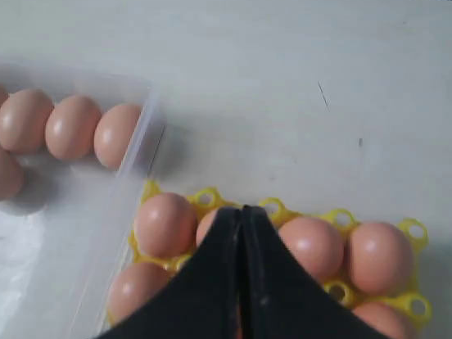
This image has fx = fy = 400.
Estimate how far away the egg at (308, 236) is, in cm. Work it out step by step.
Real size ≈ 3.9 cm
Edges: (293, 219), (338, 268)
Size in the image = sqrt((338 - 293)^2 + (268 - 219)^2) = 67 px
Distance = focal length * real size / size in the image = 400 * 3.9 / 67 = 23.3 cm
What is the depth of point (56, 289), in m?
0.311
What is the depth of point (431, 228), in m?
0.311
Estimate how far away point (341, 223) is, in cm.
27.8
